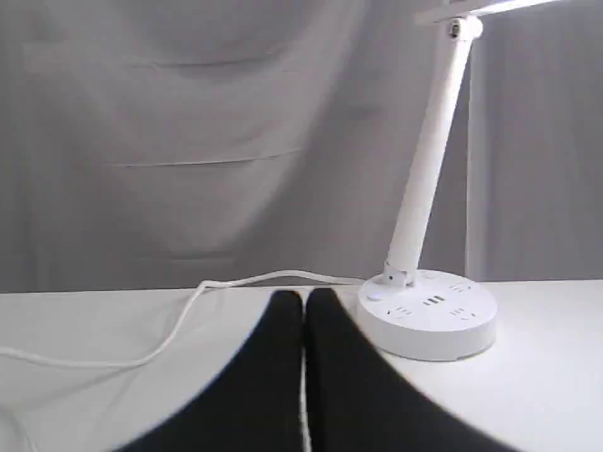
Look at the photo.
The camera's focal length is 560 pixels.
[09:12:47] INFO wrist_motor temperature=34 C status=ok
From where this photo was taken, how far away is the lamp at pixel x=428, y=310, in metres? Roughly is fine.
0.59 m

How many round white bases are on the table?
Just one.

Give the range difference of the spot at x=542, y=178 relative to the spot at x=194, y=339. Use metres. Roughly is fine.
0.81 m

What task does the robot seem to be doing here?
It may be about to reach for something on the table, but the photo doesn't make the task clear.

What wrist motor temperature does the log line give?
The log line gives a wrist motor temperature of 34 C.

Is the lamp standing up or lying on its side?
The lamp is standing up.

